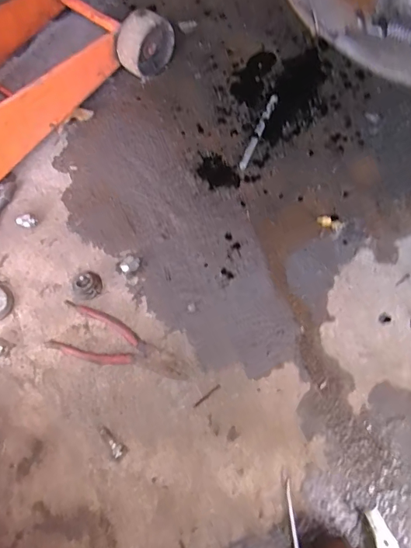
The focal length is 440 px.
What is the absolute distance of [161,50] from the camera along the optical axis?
72.5cm

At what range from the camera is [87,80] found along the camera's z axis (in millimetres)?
681

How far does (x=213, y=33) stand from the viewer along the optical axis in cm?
76.9

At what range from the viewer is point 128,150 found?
2.255 ft

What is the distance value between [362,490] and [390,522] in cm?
4.4

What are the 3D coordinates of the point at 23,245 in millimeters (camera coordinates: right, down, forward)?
(-272, -42, 653)

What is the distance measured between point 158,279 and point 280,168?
257 mm

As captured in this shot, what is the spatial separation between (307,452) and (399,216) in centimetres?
35.3

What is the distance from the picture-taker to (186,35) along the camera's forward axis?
763 mm

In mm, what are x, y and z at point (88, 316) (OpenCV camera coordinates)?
(-162, 59, 608)

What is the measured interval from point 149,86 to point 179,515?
64.4 centimetres

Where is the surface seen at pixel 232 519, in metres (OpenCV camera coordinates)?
(0.032, 0.289, 0.517)

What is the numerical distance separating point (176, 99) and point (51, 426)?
0.535 metres

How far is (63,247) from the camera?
2.128 feet

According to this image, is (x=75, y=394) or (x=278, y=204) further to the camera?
(x=278, y=204)

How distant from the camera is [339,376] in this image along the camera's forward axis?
1.859 ft

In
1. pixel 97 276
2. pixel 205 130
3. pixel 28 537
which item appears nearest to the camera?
pixel 28 537

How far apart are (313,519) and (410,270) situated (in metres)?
0.345

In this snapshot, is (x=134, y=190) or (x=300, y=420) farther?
(x=134, y=190)

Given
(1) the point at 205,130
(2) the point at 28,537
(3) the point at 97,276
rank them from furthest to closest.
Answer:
(1) the point at 205,130
(3) the point at 97,276
(2) the point at 28,537

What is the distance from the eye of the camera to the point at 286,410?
1.831 ft

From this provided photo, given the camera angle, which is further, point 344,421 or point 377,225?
point 377,225

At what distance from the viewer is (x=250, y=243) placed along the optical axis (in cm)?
63.1
